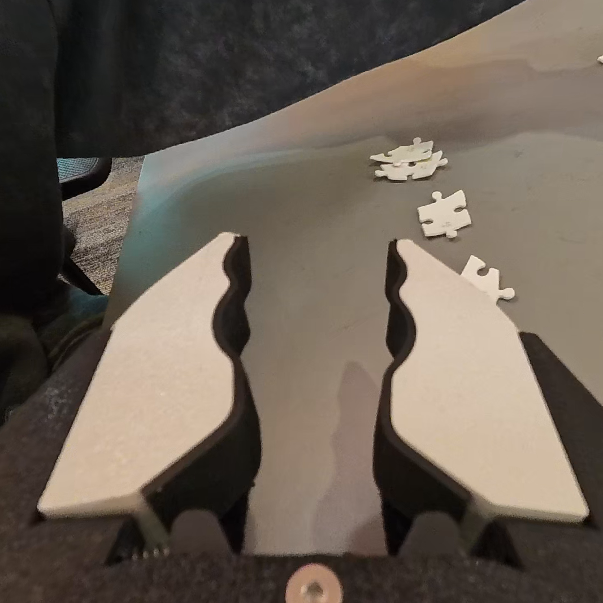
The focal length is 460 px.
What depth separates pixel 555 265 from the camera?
0.694 ft

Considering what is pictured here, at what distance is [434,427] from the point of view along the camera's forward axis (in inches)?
2.86

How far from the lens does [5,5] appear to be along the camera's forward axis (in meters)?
0.193

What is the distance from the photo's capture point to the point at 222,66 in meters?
0.255

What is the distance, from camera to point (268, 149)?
37.0 centimetres

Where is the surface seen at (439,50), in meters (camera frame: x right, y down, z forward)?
(0.128, -0.230, 0.398)

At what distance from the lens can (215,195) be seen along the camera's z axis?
0.346m

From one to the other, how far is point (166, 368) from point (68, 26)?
229 millimetres

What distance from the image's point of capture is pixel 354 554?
162mm

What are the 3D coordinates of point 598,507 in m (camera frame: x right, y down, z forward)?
(0.041, 0.028, 0.062)

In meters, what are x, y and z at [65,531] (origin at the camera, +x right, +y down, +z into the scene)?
(-0.030, 0.029, 0.061)

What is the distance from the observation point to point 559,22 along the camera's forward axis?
1.193 ft

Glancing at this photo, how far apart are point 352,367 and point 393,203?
11.8cm

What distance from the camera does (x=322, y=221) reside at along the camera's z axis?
0.943 ft
